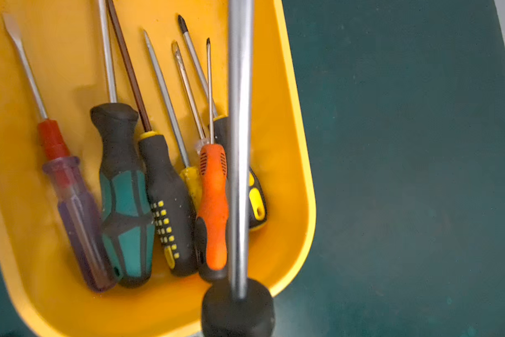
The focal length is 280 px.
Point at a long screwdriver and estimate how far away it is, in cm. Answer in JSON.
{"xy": [128, 228], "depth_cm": 16.5}
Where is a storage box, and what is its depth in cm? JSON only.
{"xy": [117, 324], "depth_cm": 15.3}
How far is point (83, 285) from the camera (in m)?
0.174
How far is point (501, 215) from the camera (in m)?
0.361
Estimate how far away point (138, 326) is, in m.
0.152
